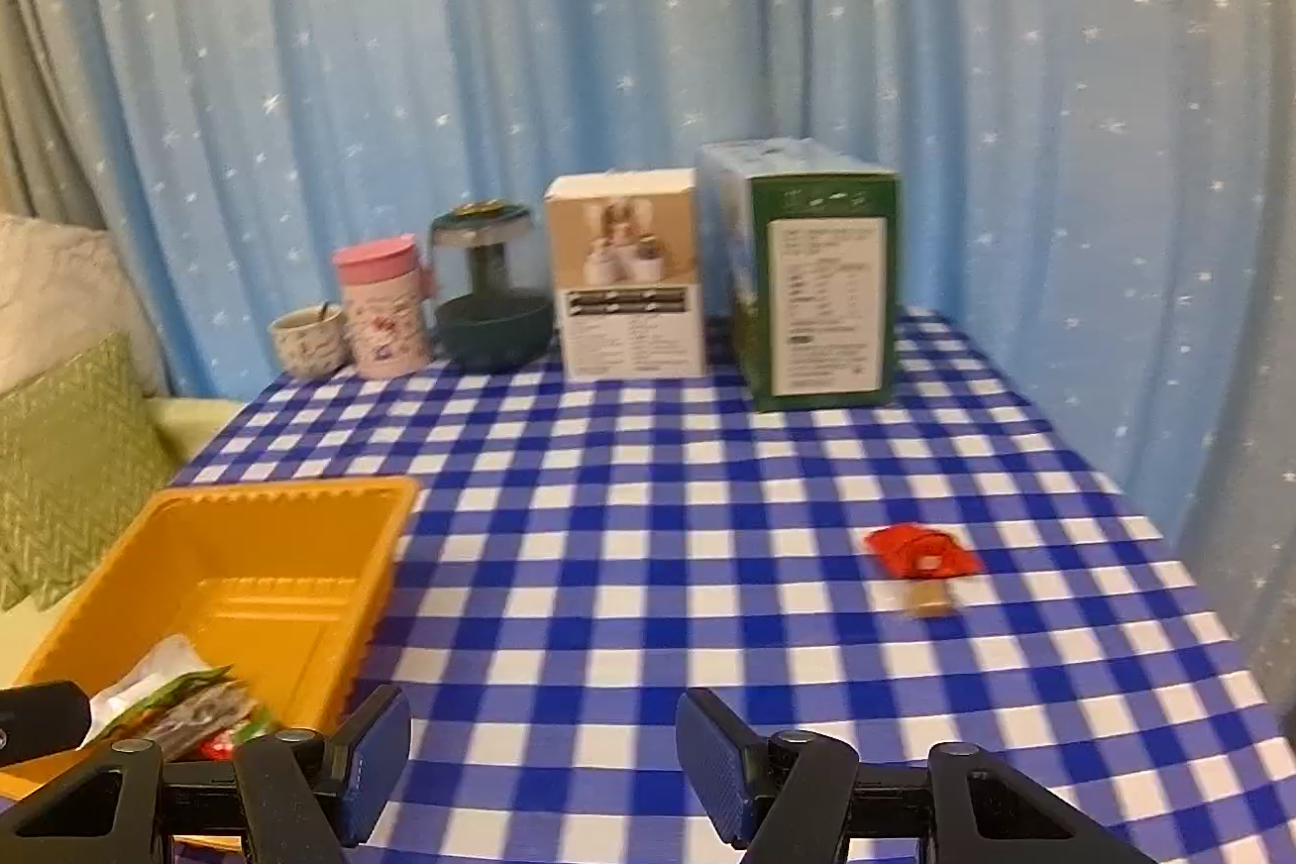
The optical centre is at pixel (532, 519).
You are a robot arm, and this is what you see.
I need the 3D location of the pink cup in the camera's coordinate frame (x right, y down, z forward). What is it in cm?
[-16.5, -25.7, 72.5]

